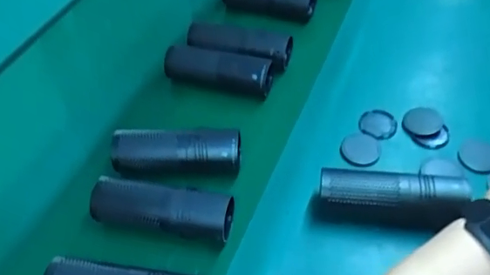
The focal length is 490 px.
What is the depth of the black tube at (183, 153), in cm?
63.4
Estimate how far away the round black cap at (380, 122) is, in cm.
67.9
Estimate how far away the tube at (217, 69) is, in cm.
74.4
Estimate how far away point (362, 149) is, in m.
0.65
